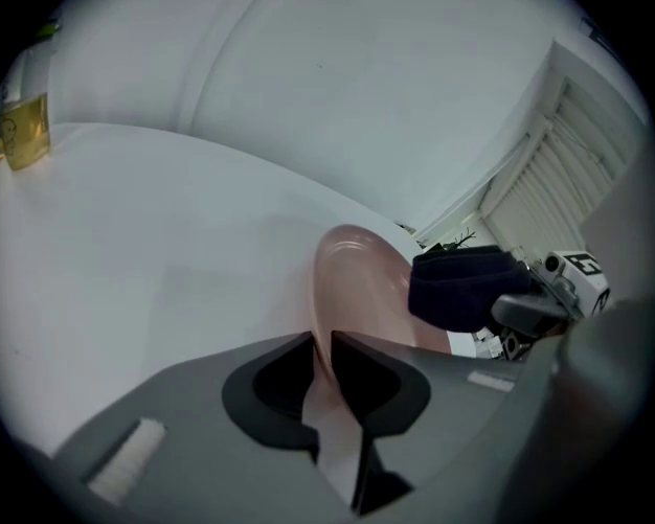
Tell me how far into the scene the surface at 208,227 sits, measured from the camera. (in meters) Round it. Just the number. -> 0.12
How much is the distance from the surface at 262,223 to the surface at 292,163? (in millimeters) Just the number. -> 271
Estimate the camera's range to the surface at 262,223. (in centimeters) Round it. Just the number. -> 17
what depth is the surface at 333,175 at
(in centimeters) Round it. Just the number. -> 44
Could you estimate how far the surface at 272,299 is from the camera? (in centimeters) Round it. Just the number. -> 13
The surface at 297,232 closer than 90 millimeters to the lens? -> nope
